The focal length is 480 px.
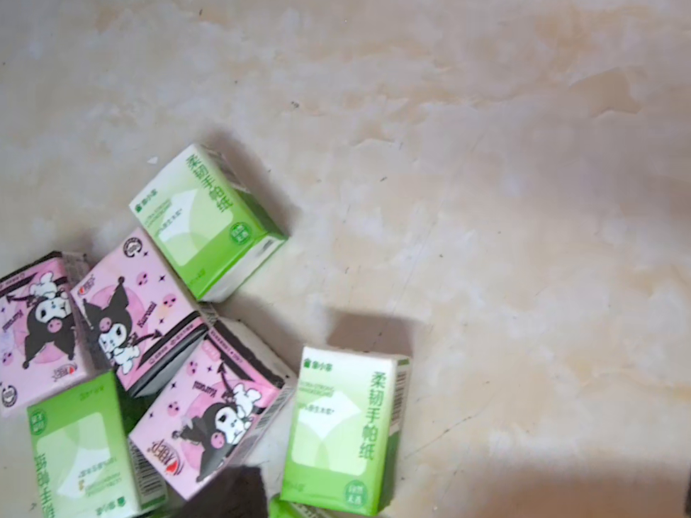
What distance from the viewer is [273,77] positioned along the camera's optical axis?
0.34 m

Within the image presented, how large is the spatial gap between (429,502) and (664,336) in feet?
0.51

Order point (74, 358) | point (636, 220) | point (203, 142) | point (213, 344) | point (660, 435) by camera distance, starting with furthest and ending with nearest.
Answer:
point (203, 142) → point (74, 358) → point (213, 344) → point (636, 220) → point (660, 435)

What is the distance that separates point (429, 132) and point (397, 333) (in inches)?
4.73

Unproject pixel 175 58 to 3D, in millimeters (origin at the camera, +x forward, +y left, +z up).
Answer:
(372, 114, 133)

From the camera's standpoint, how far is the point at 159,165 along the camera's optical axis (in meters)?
0.36

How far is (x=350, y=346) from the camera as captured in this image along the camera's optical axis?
0.30 metres

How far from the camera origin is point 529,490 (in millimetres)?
248

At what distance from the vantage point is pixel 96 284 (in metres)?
0.33

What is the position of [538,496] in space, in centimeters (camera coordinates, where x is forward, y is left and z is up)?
(24.6, -10.4, -12.0)

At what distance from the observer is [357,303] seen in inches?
11.75

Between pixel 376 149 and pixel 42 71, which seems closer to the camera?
pixel 376 149

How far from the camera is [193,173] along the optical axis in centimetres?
31.7

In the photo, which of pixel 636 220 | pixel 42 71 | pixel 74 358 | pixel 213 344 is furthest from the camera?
pixel 42 71

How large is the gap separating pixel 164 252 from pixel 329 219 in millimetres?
94

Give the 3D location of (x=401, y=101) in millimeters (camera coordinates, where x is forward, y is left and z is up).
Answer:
(312, -38, 97)

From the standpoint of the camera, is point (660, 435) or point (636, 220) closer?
point (660, 435)

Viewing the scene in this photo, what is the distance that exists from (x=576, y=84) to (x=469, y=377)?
0.18 metres

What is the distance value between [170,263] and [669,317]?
28.8 cm

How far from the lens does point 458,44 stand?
1.005 ft

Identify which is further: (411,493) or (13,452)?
(13,452)

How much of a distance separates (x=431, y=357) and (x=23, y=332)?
9.28 inches

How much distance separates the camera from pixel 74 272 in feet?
1.12
